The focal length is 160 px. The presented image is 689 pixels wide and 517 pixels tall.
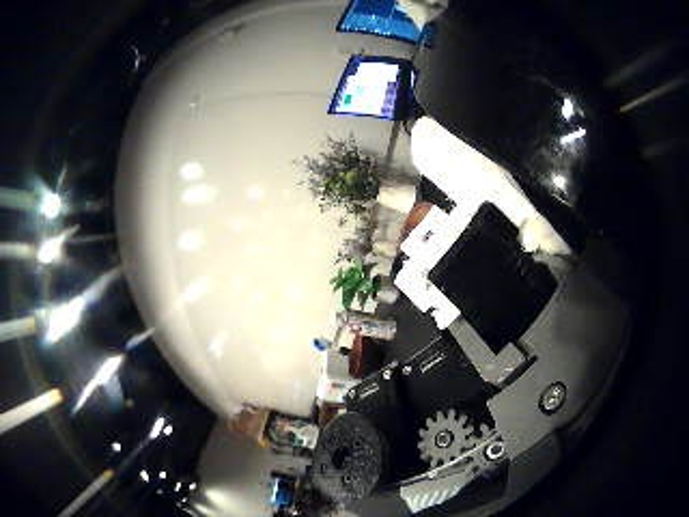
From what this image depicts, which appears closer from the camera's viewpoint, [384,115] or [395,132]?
[384,115]

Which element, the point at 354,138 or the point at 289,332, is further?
the point at 289,332

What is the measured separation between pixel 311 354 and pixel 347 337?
12.56 inches

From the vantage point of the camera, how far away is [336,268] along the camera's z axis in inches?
29.70

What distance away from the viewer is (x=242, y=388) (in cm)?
136.0

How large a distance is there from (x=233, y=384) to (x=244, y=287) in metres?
1.61

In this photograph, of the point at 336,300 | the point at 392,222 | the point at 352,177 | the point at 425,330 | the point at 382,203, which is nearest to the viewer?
the point at 425,330

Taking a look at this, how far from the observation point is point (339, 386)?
0.60 m

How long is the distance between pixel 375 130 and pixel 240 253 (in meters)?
0.85

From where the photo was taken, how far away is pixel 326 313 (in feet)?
2.81

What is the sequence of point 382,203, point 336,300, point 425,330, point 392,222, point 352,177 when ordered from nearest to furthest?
point 425,330, point 352,177, point 382,203, point 392,222, point 336,300

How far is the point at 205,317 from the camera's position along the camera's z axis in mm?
996

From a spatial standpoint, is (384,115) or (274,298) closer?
(384,115)

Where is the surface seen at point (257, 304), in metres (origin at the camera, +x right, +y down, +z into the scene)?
(-0.501, 0.291, 0.876)

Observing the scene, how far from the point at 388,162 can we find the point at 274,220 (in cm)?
54.9

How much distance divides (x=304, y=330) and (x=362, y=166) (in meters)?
0.91

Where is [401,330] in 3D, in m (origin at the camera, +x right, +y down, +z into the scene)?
(0.185, 0.233, 0.462)

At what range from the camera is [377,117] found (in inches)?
15.62

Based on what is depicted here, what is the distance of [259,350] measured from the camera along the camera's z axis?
1041 millimetres

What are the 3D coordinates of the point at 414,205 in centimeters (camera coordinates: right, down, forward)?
(24.5, -16.9, 51.1)

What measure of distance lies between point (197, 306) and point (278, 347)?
2.415 ft

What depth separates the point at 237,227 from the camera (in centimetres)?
71.1

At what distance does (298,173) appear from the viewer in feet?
2.02
